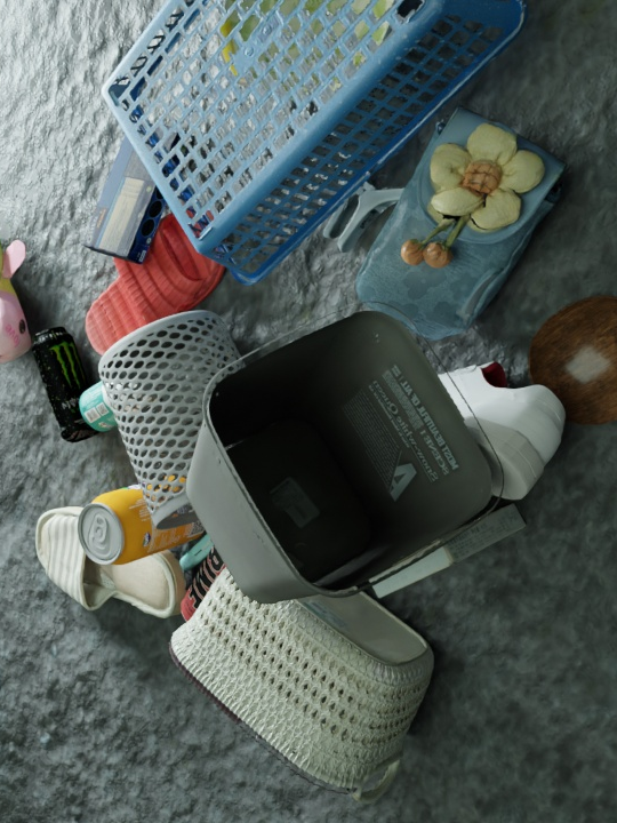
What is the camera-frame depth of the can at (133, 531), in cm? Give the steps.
Edges: (88, 557), (196, 522)
True size parallel to the image plane ≈ 12.5 cm
Size in the image = √((196 - 88)² + (557 - 522)²) = 114 px
Focal length ≈ 1050 px
Depth = focal length · true size / size in the image = 1050 · 12.5 / 114 = 115.1 cm
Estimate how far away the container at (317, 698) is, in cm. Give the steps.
Edges: (204, 597), (404, 747)
True size parallel to the image plane ≈ 24.4 cm
Size in the image = √((404 - 204)² + (747 - 597)²) = 250 px
Depth = focal length · true size / size in the image = 1050 · 24.4 / 250 = 102.5 cm
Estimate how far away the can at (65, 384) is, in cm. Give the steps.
Edges: (47, 329), (86, 439)
True size parallel to the image plane ≈ 14.2 cm
Size in the image = √((86 - 47)² + (439 - 329)²) = 117 px
Depth = focal length · true size / size in the image = 1050 · 14.2 / 117 = 127.4 cm
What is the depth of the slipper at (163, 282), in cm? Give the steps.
Edges: (92, 348), (202, 254)
True size parallel to the image plane ≈ 16.1 cm
Size in the image = √((202 - 92)² + (348 - 254)²) = 145 px
Depth = focal length · true size / size in the image = 1050 · 16.1 / 145 = 116.6 cm
